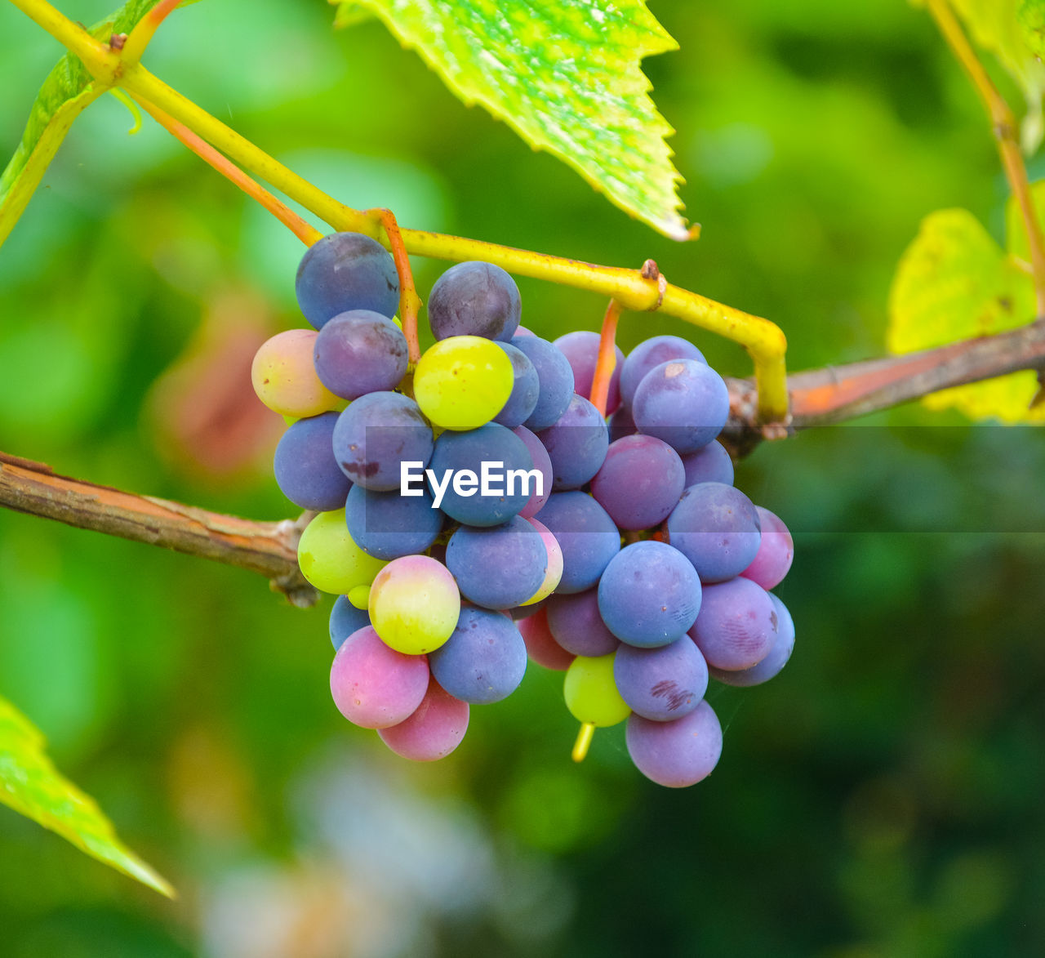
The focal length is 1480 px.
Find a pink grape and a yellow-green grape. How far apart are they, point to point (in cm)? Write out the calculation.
Pink grape: pixel (376, 681), depth ~ 22.6 cm
Yellow-green grape: pixel (414, 604), depth ~ 21.9 cm
Gap in the image plane ~ 1.4 cm
Depth gap = 22.6 - 21.9 = 0.7 cm
Distance = sqrt(gap in the image plane**2 + depth gap**2) = sqrt(1.4**2 + 0.7**2) = 1.6 cm
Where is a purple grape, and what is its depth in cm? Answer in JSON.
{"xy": [473, 462], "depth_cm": 21.7}
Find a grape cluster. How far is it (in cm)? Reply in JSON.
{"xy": [515, 518], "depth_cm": 22.7}
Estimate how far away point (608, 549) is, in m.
0.243
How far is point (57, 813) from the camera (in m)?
0.252
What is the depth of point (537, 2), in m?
0.223
